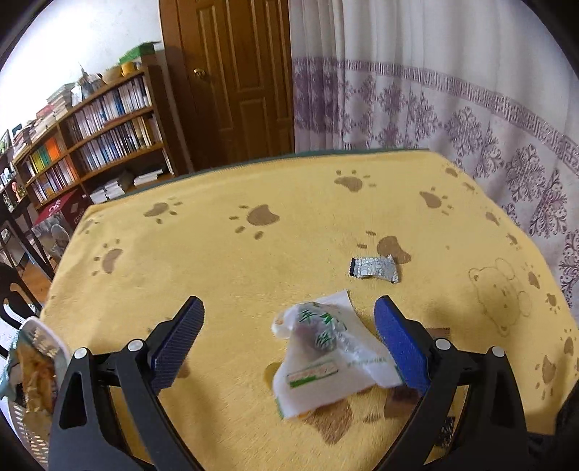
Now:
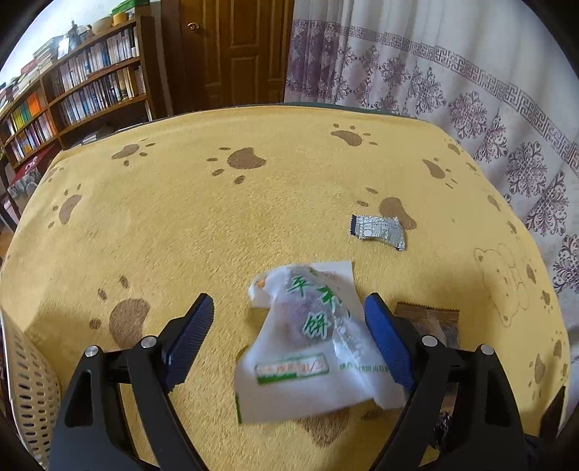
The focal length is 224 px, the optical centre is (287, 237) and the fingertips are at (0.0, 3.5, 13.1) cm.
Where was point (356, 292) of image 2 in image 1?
[356, 315]
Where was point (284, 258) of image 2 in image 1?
[297, 299]
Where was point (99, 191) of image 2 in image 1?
[138, 246]
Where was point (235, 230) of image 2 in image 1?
[258, 278]
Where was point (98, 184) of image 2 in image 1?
[137, 240]
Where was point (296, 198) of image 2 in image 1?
[306, 248]
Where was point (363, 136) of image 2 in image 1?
[363, 179]
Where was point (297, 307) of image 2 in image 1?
[308, 330]
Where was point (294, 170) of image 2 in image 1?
[304, 222]
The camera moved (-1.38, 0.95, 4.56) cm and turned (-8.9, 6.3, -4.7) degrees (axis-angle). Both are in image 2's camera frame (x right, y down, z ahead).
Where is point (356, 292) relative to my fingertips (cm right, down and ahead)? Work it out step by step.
Match in image 1: (356, 315)
Lens distortion: small
Without the rotation = (356, 315) rotated by (8.9, -6.3, 4.7) degrees = (323, 280)
Shift in x = 323 − 356 = -33 px
Pixels from centre = 323 − 287 = 36 px
Depth = (focal length × move right − pixels from centre × move ahead) ÷ shift = (224 × (-1.38) − 36 × 4.56) ÷ (-33) = (-309.12 − 164.16) ÷ (-33) = -473.28 ÷ (-33) = 14.3 cm
Right of the camera ≈ 4.7 cm
Down from the camera ≈ 3.7 cm
Offset = (right, down, depth) − fingertips = (4.7, 3.7, 14.3) − (0.0, 3.5, 13.1) = (4.7, 0.2, 1.2) cm
If I closed now, would that point be between the fingertips? maybe
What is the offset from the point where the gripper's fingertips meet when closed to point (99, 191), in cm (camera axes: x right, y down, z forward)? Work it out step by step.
Match in image 1: (138, 246)
Lens distortion: too large to triangulate
Depth by eye ≈ 18.4 cm
Right of the camera ≈ -21.5 cm
Down from the camera ≈ -5.3 cm
Offset = (right, down, depth) − fingertips = (-21.5, -5.3, 18.4) − (0.0, 3.5, 13.1) = (-21.5, -8.8, 5.3) cm
If I closed now, would that point be between the fingertips? no
